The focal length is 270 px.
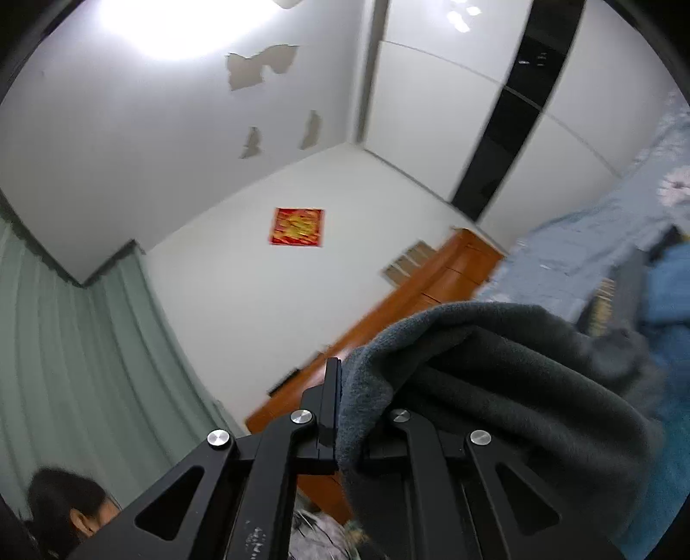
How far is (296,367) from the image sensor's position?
126.6cm

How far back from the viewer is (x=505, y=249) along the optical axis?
1772 mm

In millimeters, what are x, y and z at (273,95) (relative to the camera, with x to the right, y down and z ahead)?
(-465, -1314, 1328)

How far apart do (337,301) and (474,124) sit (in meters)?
1.504

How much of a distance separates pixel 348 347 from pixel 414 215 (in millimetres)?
1173

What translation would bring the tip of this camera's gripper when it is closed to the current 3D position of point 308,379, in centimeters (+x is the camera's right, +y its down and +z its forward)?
(-16.0, 34.1, 101.0)

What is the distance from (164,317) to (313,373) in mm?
904

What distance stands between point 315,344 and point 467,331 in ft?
4.196

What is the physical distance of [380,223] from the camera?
1.787m

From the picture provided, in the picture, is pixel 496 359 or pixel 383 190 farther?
pixel 383 190

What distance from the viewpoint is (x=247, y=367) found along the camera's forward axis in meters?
1.231

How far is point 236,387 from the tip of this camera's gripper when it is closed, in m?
1.249

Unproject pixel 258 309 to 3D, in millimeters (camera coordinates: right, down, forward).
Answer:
(-464, 79, 1386)

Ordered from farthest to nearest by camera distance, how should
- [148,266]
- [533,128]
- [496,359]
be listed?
[148,266], [533,128], [496,359]

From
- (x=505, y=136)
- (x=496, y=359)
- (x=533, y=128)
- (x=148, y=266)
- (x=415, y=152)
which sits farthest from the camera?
(x=415, y=152)

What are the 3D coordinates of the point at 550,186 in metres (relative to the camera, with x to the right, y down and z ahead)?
(1.315, -0.696, 1.192)

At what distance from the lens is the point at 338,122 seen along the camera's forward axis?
195.4 cm

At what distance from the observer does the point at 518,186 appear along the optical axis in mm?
1395

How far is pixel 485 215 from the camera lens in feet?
5.753

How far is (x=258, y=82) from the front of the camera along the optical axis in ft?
3.839

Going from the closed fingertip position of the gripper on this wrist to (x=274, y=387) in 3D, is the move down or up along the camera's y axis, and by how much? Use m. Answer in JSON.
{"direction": "down", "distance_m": 0.414}

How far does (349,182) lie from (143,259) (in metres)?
1.662

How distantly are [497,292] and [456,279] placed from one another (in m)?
0.406

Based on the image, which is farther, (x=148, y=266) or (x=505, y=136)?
(x=148, y=266)

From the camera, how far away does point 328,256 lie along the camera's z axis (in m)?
1.606

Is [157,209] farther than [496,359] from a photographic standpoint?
Yes

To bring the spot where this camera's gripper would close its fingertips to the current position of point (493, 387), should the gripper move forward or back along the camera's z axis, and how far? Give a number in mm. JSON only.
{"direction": "back", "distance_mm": 36}
